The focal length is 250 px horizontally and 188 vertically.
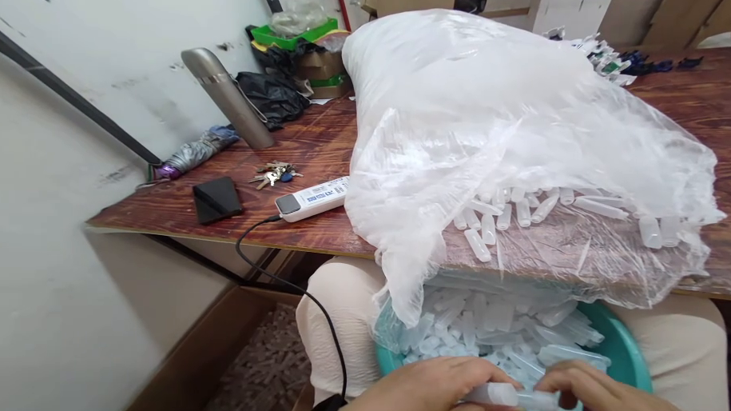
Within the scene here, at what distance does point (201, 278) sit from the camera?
30.20 inches

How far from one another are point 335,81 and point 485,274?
0.98 meters

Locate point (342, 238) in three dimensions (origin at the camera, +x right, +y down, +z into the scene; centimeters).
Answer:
(-3.5, 6.8, 38.9)

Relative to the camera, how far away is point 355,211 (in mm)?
381

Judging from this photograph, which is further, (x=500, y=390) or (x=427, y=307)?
(x=427, y=307)

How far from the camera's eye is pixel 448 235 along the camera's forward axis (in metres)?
0.35

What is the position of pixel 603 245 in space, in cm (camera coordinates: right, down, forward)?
(30.8, 6.6, 28.3)

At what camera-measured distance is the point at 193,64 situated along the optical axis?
578mm

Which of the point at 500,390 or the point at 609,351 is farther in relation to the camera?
the point at 609,351

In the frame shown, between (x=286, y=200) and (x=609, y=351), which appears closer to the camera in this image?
(x=609, y=351)

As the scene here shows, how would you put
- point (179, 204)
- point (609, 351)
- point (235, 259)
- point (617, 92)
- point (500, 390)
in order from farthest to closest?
point (235, 259) → point (179, 204) → point (617, 92) → point (609, 351) → point (500, 390)

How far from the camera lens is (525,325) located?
0.30 meters

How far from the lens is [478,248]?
1.009 ft

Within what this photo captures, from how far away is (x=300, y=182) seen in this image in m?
0.55

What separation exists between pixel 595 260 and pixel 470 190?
20.0 cm

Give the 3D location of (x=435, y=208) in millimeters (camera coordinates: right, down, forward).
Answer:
(73, 4, 256)

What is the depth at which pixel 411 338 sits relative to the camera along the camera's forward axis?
320 millimetres

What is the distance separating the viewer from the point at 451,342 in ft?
1.04

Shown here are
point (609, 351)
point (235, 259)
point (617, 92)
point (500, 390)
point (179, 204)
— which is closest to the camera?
point (500, 390)

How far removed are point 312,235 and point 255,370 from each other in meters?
0.85

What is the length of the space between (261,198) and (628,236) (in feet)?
1.97

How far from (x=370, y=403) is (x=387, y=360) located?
85 millimetres

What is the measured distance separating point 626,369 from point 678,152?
37.8cm
